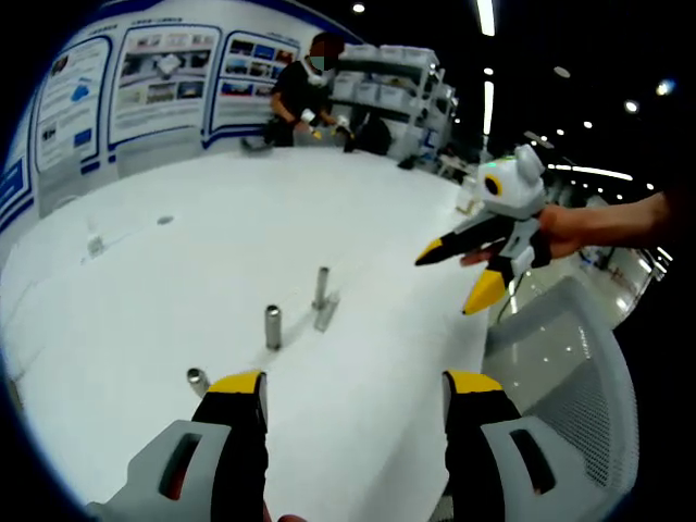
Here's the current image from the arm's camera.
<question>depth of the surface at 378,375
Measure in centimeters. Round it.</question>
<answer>~22 centimeters</answer>
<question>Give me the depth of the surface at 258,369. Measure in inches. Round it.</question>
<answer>~8 inches</answer>
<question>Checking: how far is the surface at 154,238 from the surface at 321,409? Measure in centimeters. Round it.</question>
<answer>~39 centimeters</answer>
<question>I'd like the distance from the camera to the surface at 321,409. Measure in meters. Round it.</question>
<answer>~0.18 meters</answer>
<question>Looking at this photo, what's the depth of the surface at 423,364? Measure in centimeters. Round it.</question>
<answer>~24 centimeters</answer>
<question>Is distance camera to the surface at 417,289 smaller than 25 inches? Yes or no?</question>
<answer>yes</answer>
